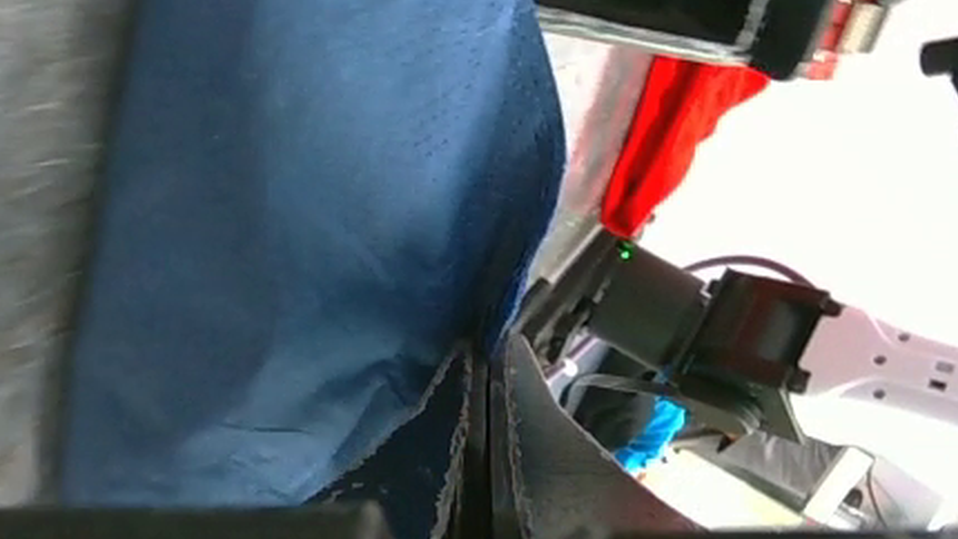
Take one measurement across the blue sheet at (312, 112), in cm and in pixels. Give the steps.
True size ≈ 6.0 cm
Opposite edges: (128, 78), (562, 158)
Size in pixels = √((562 - 128)² + (158 - 78)²) = 441 px
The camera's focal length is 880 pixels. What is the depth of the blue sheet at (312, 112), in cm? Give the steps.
Depth = focal length · true size / size in pixels = 880 · 6.0 / 441 = 12.0 cm
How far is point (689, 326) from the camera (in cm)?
50.0
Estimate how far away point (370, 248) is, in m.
0.12
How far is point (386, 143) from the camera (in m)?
0.12
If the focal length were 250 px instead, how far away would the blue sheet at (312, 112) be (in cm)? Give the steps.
Depth = focal length · true size / size in pixels = 250 · 6.0 / 441 = 3.4 cm
